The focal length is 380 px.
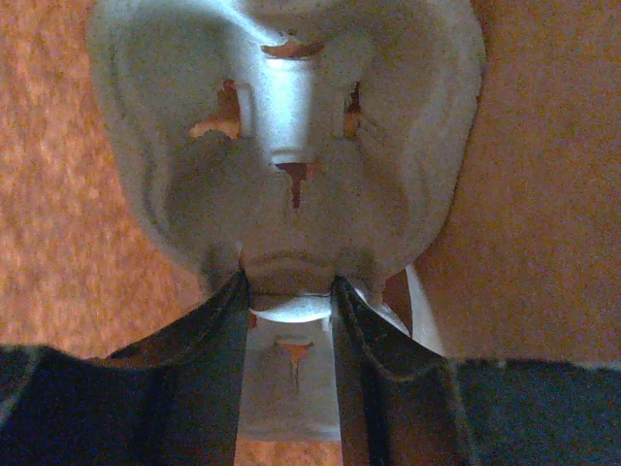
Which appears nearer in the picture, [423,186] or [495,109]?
[495,109]

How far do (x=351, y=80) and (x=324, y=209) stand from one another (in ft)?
0.16

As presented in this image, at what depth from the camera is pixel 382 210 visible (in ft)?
0.45

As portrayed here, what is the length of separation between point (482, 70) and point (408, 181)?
3.7cm

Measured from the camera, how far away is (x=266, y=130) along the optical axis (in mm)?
148

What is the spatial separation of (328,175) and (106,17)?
0.09 metres

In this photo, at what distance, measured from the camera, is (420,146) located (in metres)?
0.12

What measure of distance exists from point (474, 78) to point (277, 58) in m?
0.07

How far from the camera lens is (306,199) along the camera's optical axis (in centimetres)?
14.5

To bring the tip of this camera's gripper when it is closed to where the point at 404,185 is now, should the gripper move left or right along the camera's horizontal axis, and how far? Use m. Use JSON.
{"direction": "right", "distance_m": 0.037}

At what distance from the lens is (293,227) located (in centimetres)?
13.9

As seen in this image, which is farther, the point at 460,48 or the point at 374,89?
the point at 374,89

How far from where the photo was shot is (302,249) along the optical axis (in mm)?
135

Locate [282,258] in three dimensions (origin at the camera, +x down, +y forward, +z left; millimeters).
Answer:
(8, 135, 9)

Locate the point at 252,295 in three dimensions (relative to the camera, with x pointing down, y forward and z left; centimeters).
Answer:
(2.1, 13.5, 2.0)

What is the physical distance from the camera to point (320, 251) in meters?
0.14

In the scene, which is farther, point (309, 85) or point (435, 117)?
point (309, 85)

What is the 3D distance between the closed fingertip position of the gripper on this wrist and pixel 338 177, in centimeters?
4.4

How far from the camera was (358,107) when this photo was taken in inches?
5.66

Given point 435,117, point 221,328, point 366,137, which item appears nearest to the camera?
point 221,328

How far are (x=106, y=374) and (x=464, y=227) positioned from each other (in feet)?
0.36

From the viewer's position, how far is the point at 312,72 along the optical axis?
13.7 cm

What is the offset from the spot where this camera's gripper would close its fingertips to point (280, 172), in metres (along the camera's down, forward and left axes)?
(-0.043, 0.002, 0.005)

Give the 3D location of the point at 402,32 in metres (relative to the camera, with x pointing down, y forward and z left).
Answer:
(-0.058, 0.108, -0.027)

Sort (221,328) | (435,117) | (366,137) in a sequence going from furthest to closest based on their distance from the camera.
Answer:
(366,137) → (435,117) → (221,328)

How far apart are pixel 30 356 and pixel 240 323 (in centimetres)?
5.9
